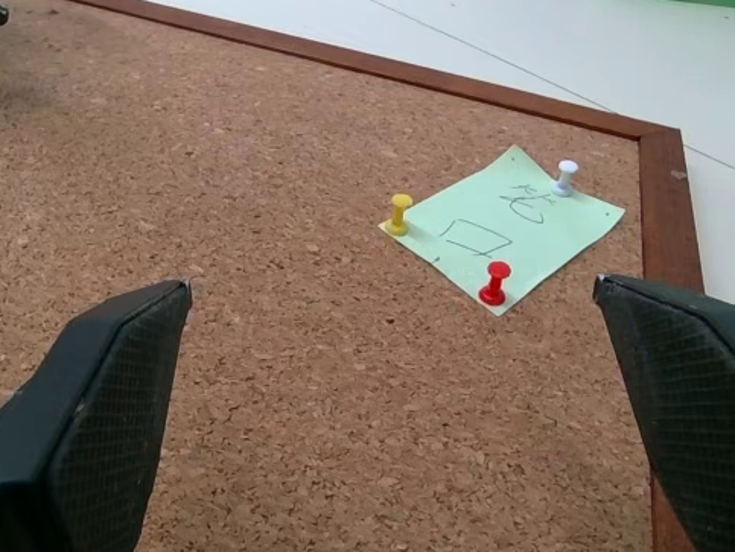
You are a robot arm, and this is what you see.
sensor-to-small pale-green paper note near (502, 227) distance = 8in.
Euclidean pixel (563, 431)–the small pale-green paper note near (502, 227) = 3in.
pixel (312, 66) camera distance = 11in.
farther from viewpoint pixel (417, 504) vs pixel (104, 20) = Pixel (104, 20).
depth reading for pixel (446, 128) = 10in.
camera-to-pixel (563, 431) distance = 6in.
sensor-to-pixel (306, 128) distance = 9in.
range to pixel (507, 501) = 5in.
